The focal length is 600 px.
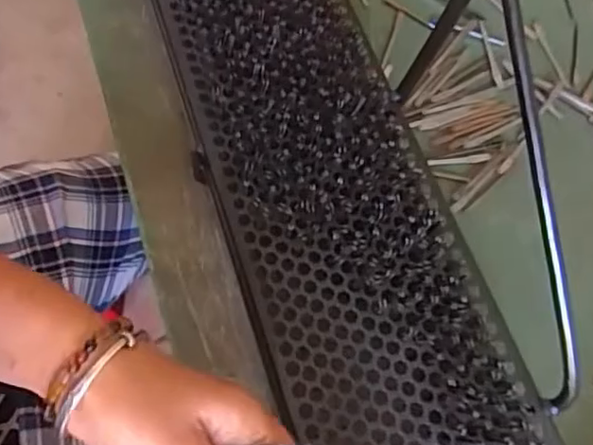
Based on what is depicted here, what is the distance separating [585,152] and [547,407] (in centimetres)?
23.0

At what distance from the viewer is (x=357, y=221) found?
39.5cm

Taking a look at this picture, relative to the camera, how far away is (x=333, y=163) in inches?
15.72

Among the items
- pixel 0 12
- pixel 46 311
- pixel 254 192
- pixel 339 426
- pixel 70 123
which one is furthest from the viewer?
pixel 0 12

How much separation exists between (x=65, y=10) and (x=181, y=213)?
0.944 metres

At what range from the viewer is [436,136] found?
508 millimetres

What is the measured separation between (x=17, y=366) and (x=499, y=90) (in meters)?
0.433

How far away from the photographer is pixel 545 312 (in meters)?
0.487

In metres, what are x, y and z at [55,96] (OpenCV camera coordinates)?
(-0.476, -0.250, 1.112)

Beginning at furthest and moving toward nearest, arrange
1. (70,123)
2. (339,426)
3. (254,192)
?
(70,123)
(254,192)
(339,426)

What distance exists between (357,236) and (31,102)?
0.954m

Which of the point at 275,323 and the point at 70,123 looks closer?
the point at 275,323

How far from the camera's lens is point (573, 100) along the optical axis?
537 mm

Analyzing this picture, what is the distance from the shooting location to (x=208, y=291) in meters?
0.447

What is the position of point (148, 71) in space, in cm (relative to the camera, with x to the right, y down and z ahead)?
(-12.8, -12.9, 48.9)

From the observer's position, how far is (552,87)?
535mm

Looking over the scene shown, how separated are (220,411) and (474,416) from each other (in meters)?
0.160

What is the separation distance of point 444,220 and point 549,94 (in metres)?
0.201

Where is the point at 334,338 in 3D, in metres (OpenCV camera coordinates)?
(0.020, 0.067, 0.377)

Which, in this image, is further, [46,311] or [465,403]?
[465,403]

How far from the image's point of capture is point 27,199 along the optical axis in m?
0.503

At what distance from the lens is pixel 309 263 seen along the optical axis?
390 millimetres

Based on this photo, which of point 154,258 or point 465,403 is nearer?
point 465,403
